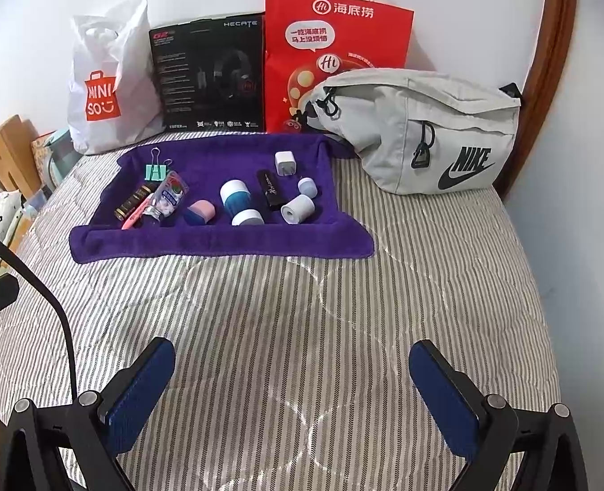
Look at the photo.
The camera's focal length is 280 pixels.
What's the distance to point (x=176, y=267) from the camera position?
Point (x=176, y=267) sits about 29.9 cm away.
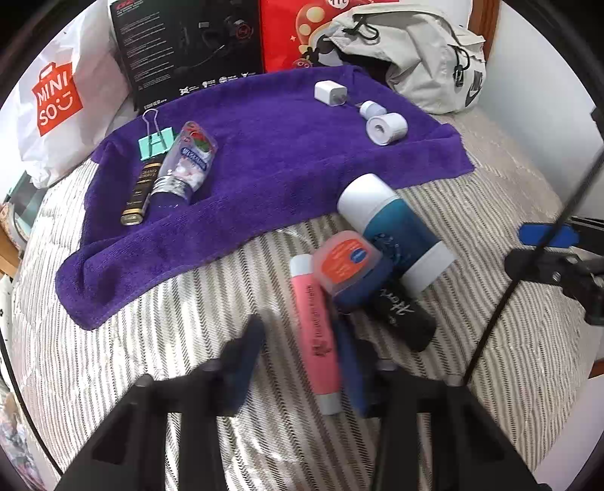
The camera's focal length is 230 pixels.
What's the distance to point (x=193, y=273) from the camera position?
Point (x=193, y=273) sits about 13.8 cm away.
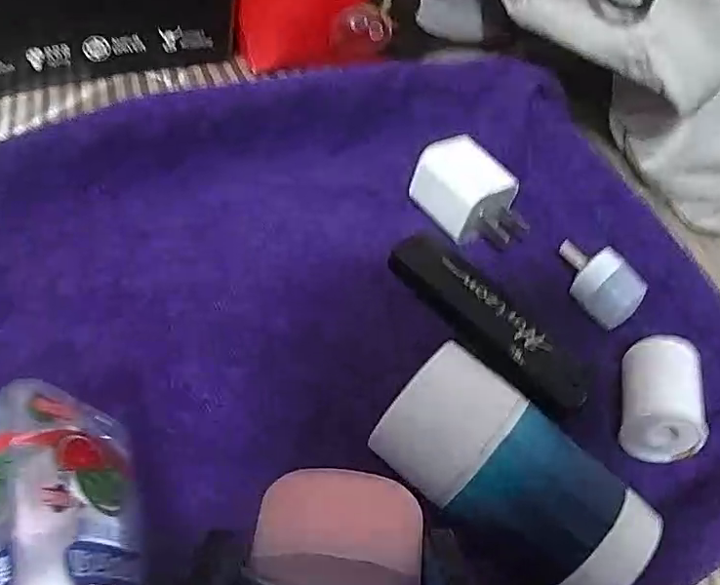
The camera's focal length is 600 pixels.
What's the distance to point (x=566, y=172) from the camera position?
Point (x=566, y=172) sits about 24.1 cm away.
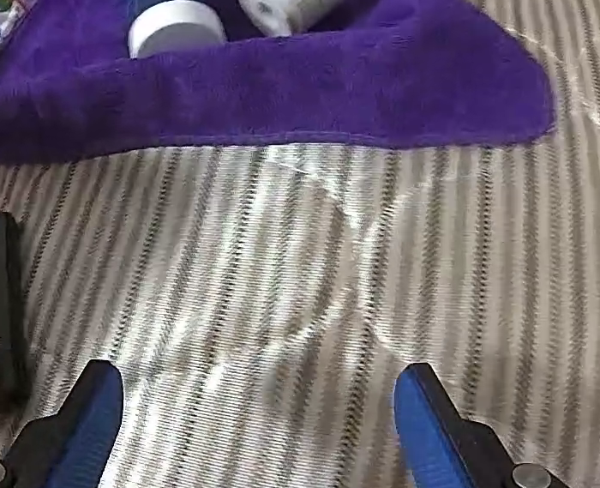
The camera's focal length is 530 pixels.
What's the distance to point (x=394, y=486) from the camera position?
Point (x=394, y=486) sits about 13.3 cm away.
